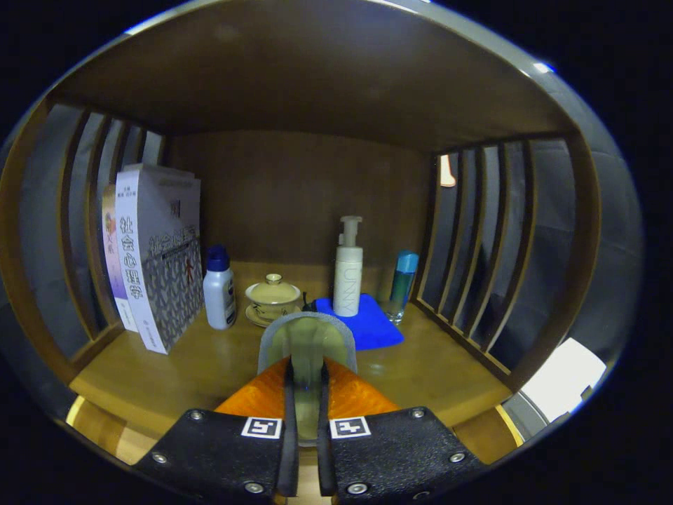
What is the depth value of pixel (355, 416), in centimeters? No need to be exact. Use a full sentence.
Measured from the camera, pixel (355, 416) is 7 cm away.
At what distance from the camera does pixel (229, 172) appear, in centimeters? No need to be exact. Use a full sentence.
Pixel (229, 172) lies at roughly 33 cm from the camera.
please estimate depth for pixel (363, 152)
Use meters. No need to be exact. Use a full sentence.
Along the camera's viewing axis, pixel (363, 152) is 0.37 m out.
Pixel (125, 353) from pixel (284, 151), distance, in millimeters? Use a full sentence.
Pixel (284, 151) lies at a distance from pixel (125, 353) of about 426 mm.
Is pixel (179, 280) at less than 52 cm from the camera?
Yes
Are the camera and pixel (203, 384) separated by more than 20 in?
No
